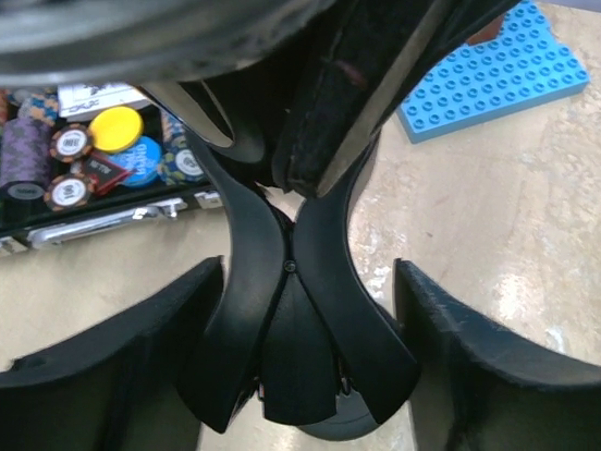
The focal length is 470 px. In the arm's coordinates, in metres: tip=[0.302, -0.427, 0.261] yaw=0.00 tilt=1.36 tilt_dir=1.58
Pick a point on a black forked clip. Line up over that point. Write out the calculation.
Black forked clip: pixel (301, 342)
Going straight down, the gripper lands at: (307, 270)
Error right in the picture ≈ 0.003 m
Error up in the picture ≈ -0.030 m
Picture right, in the arm's axes = (cos(yaw), sin(yaw)) = (cos(0.00), sin(0.00)) = (1.000, 0.000)
Picture up, in the arm's axes = (-sin(yaw), cos(yaw)) = (0.000, 1.000)
Move = error right × picture right + error up × picture up = 0.003 × (1.000, 0.000) + (-0.030) × (0.000, 1.000) = (0.003, -0.030) m
New position = tip + move = (0.302, -0.427) + (0.003, -0.030) = (0.305, -0.457) m
Length of the move = √(0.003² + (-0.030)²) = 0.030 m
Lined up already (within 0.02 m)? 0.030 ≥ 0.02, so no
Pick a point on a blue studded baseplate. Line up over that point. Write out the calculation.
Blue studded baseplate: pixel (516, 72)
Going straight down, the gripper lands at: (307, 270)
Error right in the picture ≈ 0.182 m
Error up in the picture ≈ 0.284 m
Picture right, in the arm's axes = (cos(yaw), sin(yaw)) = (cos(0.00), sin(0.00)) = (1.000, 0.000)
Picture up, in the arm's axes = (-sin(yaw), cos(yaw)) = (0.000, 1.000)
Move = error right × picture right + error up × picture up = 0.182 × (1.000, 0.000) + 0.284 × (0.000, 1.000) = (0.182, 0.284) m
New position = tip + move = (0.302, -0.427) + (0.182, 0.284) = (0.484, -0.143) m
Length of the move = √(0.182² + 0.284²) = 0.337 m
Lined up already (within 0.02 m)? 0.337 ≥ 0.02, so no
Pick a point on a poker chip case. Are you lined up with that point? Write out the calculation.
Poker chip case: pixel (28, 227)
Going straight down, the gripper lands at: (307, 270)
Error right in the picture ≈ -0.250 m
Error up in the picture ≈ 0.111 m
Picture right, in the arm's axes = (cos(yaw), sin(yaw)) = (cos(0.00), sin(0.00)) = (1.000, 0.000)
Picture up, in the arm's axes = (-sin(yaw), cos(yaw)) = (0.000, 1.000)
Move = error right × picture right + error up × picture up = -0.250 × (1.000, 0.000) + 0.111 × (0.000, 1.000) = (-0.250, 0.111) m
New position = tip + move = (0.302, -0.427) + (-0.250, 0.111) = (0.052, -0.316) m
Length of the move = √((-0.250)² + 0.111²) = 0.274 m
Lined up (within 0.02 m)? 0.274 ≥ 0.02, so no
